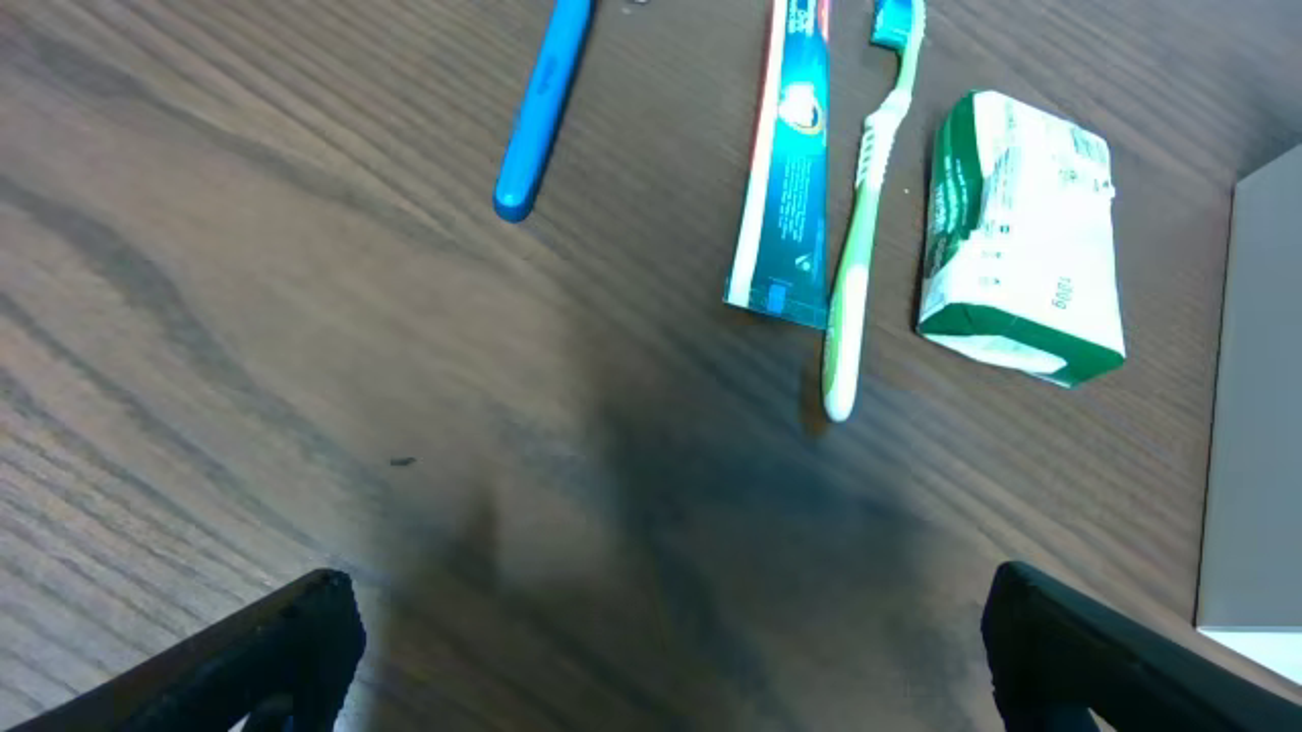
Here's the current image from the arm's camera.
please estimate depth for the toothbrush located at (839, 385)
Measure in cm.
Approximately 18.9 centimetres.

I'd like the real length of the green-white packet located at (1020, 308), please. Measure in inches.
About 3.4 inches.

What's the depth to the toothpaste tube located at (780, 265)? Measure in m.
The depth is 0.200 metres.

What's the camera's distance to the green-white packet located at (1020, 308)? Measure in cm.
Depth: 18.4 centimetres.

